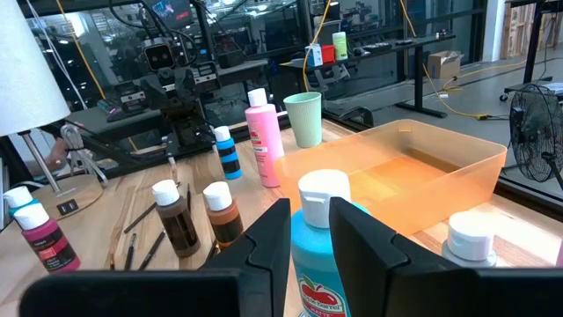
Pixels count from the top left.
In image coordinates, must the dark pink white-capped bottle at (41,232) move up or down to reach the white cap at (323,184)?

up

Which direction, right or left, gets the small teal bottle at (225,142) over to the dark pink white-capped bottle at (41,232)?

left

Which side of the image would the small teal bottle at (225,142) move toward on its way to the white cap at (323,184), the left or the right?

right

Within the camera frame, is the small teal bottle at (225,142) situated up or down from the dark pink white-capped bottle at (41,232)?

up

Which is it for the small teal bottle at (225,142) to reach the white cap at (323,184): farther from the camera, or closer to it?

closer

